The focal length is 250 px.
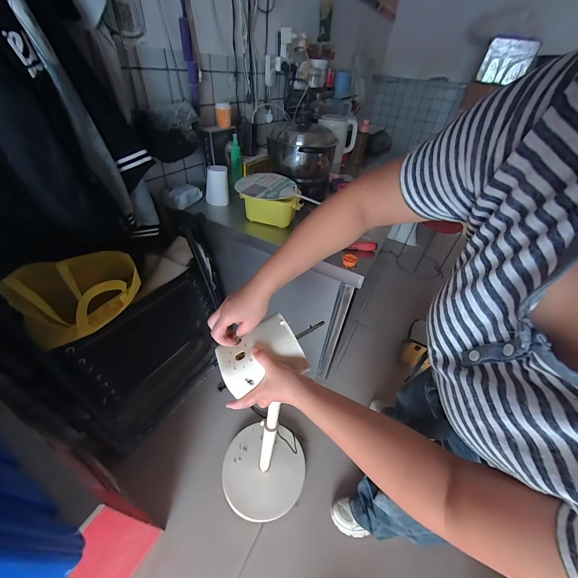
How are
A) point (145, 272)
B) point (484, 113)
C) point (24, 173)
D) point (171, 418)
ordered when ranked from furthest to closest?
1. point (171, 418)
2. point (145, 272)
3. point (24, 173)
4. point (484, 113)

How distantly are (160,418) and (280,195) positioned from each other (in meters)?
1.093

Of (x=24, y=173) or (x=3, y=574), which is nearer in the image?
(x=3, y=574)

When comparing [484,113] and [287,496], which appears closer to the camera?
[484,113]

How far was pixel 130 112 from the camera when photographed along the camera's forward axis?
0.689 m

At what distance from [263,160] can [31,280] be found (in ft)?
3.122

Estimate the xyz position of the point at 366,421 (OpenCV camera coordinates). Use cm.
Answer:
(10.0, 17.1, 32.8)

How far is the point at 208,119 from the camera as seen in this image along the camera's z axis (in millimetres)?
974

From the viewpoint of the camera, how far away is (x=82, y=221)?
0.600 m

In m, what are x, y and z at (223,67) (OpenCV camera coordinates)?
(-0.248, -0.845, 0.967)

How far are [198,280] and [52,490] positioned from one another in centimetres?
64.3

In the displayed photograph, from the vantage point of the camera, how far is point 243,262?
95.9cm

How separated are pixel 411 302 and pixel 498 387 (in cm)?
178.3

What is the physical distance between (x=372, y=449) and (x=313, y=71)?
174.5cm

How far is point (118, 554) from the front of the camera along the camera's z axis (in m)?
0.657

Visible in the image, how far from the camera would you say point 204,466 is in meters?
1.070

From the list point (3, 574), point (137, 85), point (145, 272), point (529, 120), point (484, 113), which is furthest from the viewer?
point (145, 272)

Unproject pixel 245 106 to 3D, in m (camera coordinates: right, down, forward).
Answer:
(-0.198, -0.827, 1.147)

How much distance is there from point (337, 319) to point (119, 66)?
3.115 feet

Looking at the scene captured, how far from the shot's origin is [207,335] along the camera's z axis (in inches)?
51.92

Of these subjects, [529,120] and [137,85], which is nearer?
[529,120]

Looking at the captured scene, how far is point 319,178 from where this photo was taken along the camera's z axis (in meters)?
1.046

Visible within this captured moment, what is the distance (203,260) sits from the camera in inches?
37.33
